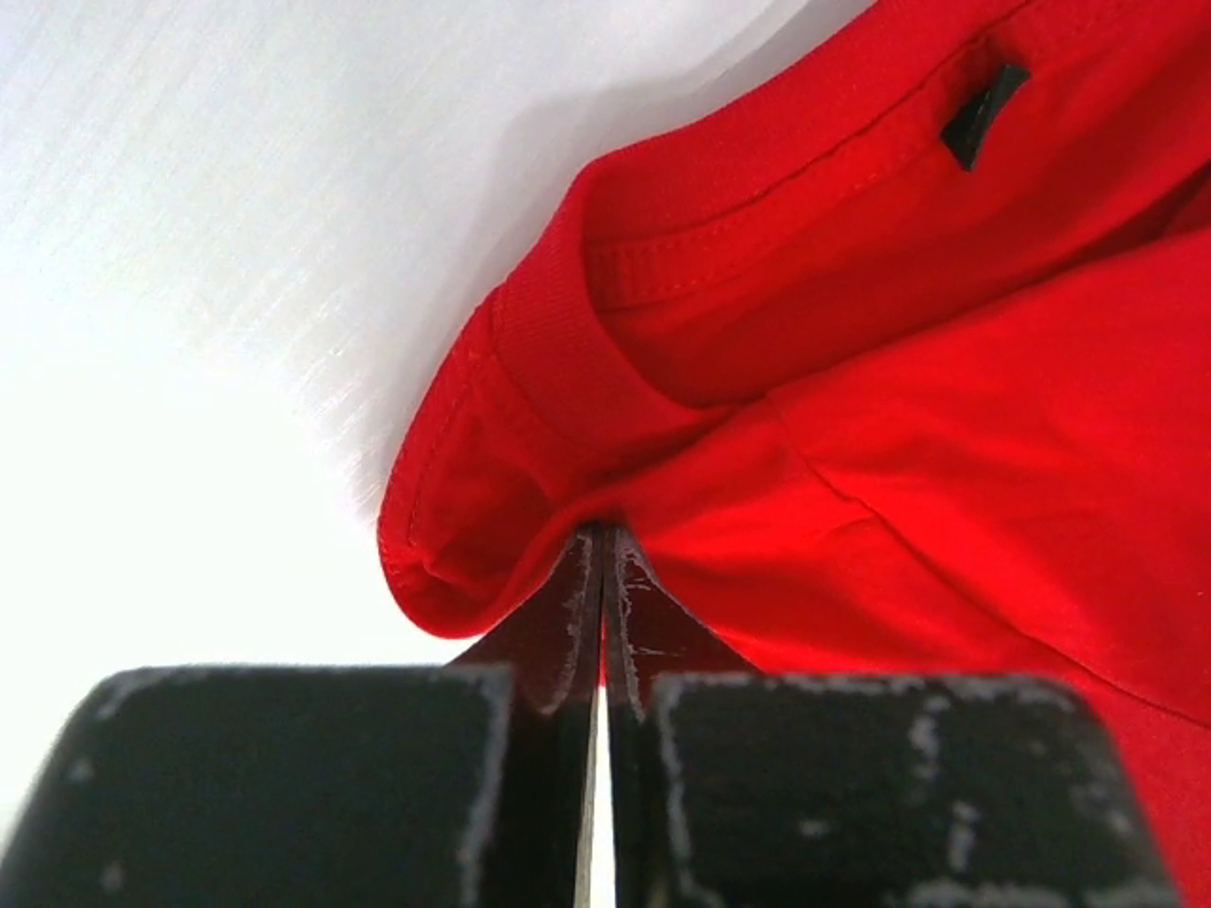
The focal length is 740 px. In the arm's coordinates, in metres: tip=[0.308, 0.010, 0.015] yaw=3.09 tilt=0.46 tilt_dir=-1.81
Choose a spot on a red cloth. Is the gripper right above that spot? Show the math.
Red cloth: pixel (884, 392)
Spot straight below the gripper: (602, 546)
Error right in the image: about 0.049 m
Error up in the image: about 0.034 m
Image right, in the arm's axes = (cos(yaw), sin(yaw)) = (cos(3.09), sin(3.09)) = (-0.999, 0.052)
Image up, in the arm's axes = (-sin(yaw), cos(yaw)) = (-0.052, -0.999)
Move = error right * image right + error up * image up = 0.049 * (-0.999, 0.052) + 0.034 * (-0.052, -0.999) = (-0.051, -0.031) m
Target = tip + move = (0.308, 0.010) + (-0.051, -0.031) = (0.257, -0.021) m
Distance to move = sqrt((-0.051)^2 + (-0.031)^2) = 0.060 m
Lined up (within 0.02 m)? 0.060 >= 0.02, so no
